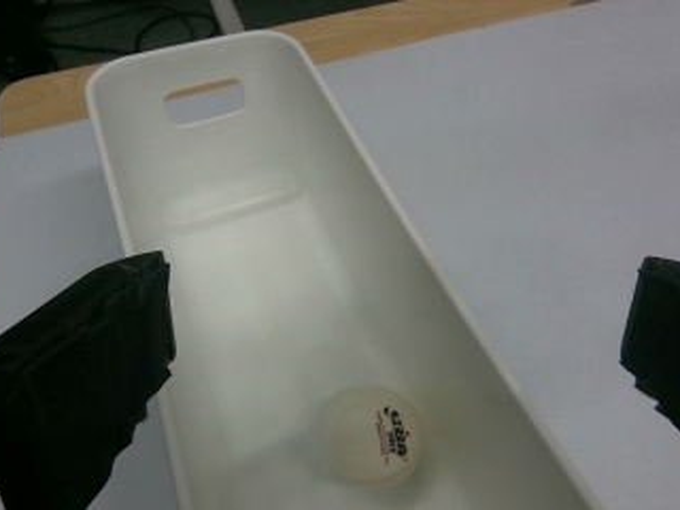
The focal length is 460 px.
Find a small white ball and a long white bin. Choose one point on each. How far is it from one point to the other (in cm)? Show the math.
Small white ball: at (372, 417), depth ≈ 21.6 cm
Long white bin: at (315, 307), depth ≈ 24.9 cm
Offset in the image plane ≈ 5.7 cm
Depth offset = 24.9 − 21.6 = 3.3 cm
Distance = √(offset in the image plane² + depth offset²) = √(5.7² + 3.3²) = 6.6 cm
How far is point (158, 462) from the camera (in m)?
0.208
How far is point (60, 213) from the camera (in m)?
0.280
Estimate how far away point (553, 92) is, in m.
0.357
